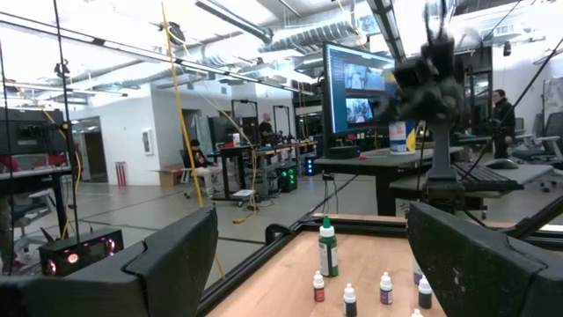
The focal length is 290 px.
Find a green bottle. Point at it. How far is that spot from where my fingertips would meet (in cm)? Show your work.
Where the fingertips would meet: pixel (310, 211), depth ≈ 11.0 cm
Green bottle: pixel (327, 249), depth ≈ 55.2 cm
Forward = object depth − fingertip depth = 55.2 − 11.0 = 44.2 cm
Right of the fingertips ≈ 7.5 cm
Down from the fingertips ≈ 15.2 cm
Distance = √(forward² + right² + down²) = √(44.2² + 7.5² + 15.2²) = 47.3 cm
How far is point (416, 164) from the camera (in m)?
1.084
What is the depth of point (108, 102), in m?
5.926
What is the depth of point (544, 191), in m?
3.411
